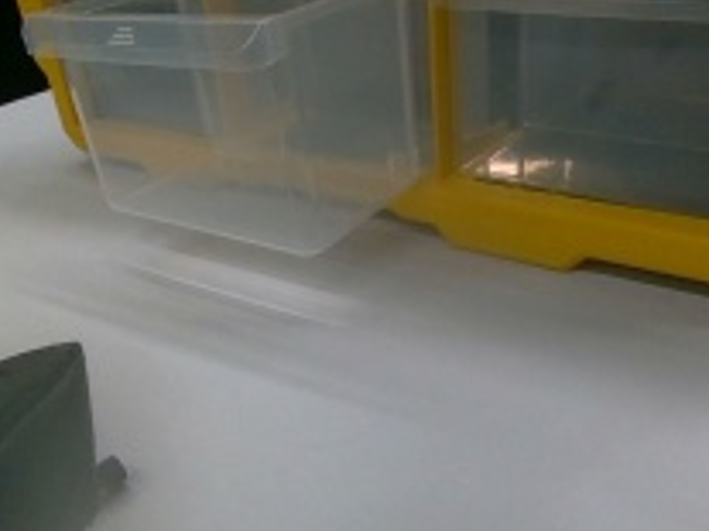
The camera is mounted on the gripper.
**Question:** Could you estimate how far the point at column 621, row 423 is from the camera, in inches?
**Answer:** around 8.0 inches

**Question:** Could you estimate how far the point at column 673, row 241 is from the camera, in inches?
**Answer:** around 9.9 inches

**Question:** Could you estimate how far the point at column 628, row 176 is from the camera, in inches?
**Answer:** around 10.5 inches

